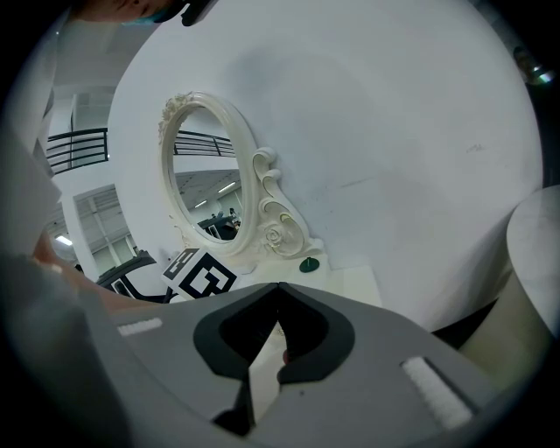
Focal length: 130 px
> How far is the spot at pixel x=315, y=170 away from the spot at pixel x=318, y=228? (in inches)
6.6
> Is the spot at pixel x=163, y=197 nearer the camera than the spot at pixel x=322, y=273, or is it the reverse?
spot at pixel x=322, y=273
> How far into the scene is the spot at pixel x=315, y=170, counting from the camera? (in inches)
12.9
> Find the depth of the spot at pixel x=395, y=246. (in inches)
12.4
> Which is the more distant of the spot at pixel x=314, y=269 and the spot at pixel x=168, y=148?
spot at pixel x=168, y=148
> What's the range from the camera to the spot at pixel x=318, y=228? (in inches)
15.1
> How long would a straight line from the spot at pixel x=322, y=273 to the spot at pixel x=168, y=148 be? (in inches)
31.7
